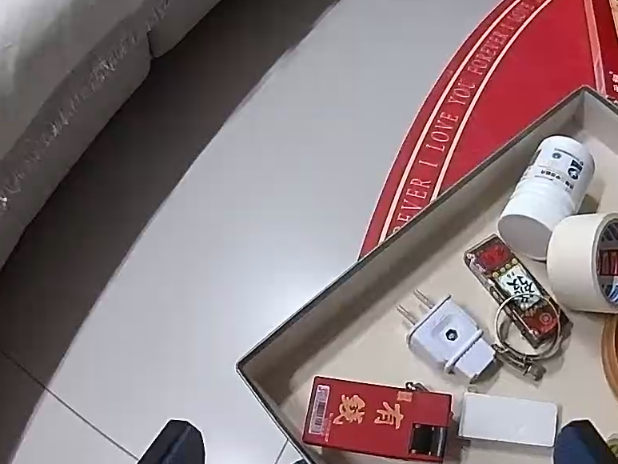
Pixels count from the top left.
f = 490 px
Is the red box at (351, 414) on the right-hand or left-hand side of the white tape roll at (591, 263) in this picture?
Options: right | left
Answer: left
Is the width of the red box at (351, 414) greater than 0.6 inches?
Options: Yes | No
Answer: Yes
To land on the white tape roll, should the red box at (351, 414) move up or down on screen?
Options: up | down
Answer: up
